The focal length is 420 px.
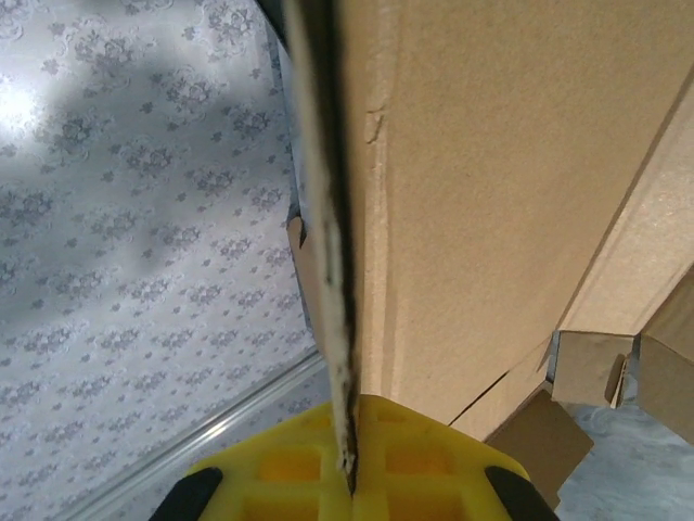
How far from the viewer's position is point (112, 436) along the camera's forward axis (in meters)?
0.685

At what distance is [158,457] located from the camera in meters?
0.772

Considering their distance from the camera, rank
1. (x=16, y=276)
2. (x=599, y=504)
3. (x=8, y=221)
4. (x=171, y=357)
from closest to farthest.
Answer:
(x=599, y=504)
(x=8, y=221)
(x=16, y=276)
(x=171, y=357)

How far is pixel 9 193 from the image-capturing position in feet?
1.330

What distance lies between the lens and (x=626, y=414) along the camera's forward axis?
306 mm

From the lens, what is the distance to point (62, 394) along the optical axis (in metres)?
0.575

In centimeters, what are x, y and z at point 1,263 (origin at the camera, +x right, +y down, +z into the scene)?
(-36.0, 0.2, 43.5)

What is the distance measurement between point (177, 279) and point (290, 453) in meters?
0.564

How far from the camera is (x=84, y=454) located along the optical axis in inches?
26.23

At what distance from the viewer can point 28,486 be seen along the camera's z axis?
0.632m

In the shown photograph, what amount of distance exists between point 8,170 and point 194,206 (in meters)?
0.193

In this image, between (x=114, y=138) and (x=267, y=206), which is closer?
(x=114, y=138)

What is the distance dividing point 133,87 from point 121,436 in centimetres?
56.6

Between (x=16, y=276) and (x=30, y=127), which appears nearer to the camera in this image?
(x=30, y=127)

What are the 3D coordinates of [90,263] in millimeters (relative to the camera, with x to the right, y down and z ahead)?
(-304, 3, 495)

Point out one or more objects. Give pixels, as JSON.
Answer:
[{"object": "cardboard panel", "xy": [510, 163]}]

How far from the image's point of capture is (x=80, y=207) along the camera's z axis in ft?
1.489

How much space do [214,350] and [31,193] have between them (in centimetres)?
38.4
